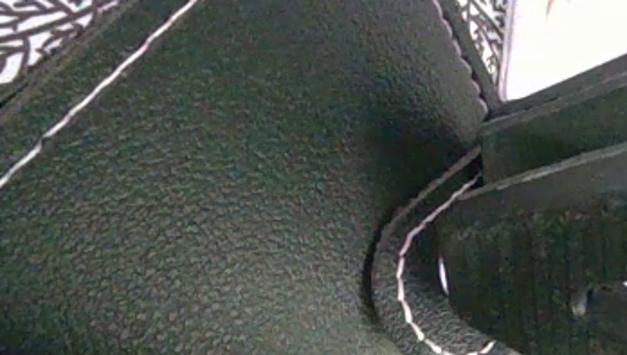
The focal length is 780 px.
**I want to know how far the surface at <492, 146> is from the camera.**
That's 9 centimetres.

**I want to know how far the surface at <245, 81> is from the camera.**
That's 8 centimetres.

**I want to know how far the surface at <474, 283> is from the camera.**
That's 8 centimetres.

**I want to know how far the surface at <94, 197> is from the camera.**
That's 7 centimetres.

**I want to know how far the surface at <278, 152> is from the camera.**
That's 8 centimetres.

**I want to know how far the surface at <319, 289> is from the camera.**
That's 8 centimetres.

